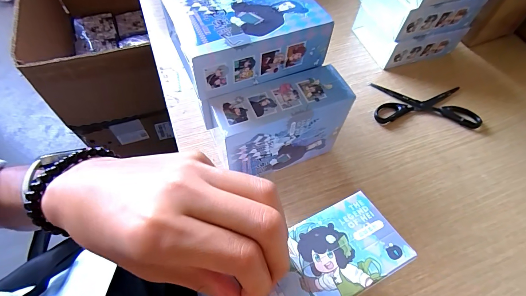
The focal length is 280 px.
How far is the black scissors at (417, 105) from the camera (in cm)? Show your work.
Opposite edges: (373, 114), (482, 120)
True size across the line of sight ≈ 17.3 cm
Size in pixels = √((482 − 373)² + (120 − 114)²) = 109 px
Distance = focal length × true size ÷ size in pixels = 280 × 17.3 ÷ 109 = 44.4 cm
